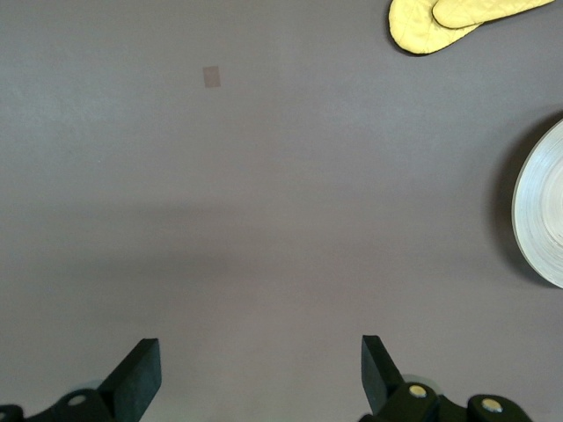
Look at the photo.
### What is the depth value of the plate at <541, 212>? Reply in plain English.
The plate at <541, 212> has a depth from the camera of 516 mm.

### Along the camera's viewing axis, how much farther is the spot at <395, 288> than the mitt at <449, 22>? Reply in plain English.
With the mitt at <449, 22> set to zero depth, the spot at <395, 288> sits at 97 mm.

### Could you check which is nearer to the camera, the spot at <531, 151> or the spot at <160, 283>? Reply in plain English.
Looking at the spot at <531, 151> and the spot at <160, 283>, the camera sits closer to the spot at <531, 151>.

